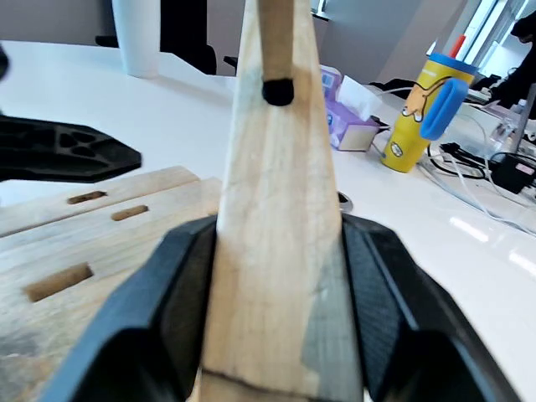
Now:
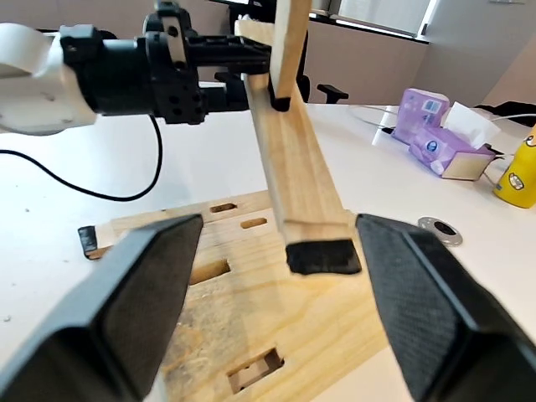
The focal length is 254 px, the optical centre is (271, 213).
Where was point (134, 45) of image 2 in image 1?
out of view
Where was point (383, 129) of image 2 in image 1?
hidden
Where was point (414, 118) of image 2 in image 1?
hidden
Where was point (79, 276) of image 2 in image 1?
out of view
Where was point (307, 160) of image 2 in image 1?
moved
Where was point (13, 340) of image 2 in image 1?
out of view
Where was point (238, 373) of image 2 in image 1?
hidden
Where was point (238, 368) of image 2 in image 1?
hidden
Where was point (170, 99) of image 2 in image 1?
out of view
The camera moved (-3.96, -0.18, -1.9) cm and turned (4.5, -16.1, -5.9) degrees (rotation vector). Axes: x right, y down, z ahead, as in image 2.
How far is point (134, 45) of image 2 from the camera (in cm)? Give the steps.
In image 1: out of view, so can't triangulate
Depth by eye ≈ 16.9 cm
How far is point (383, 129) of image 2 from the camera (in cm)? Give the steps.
In image 1: hidden, so can't triangulate
Depth by eye ≈ 71.1 cm
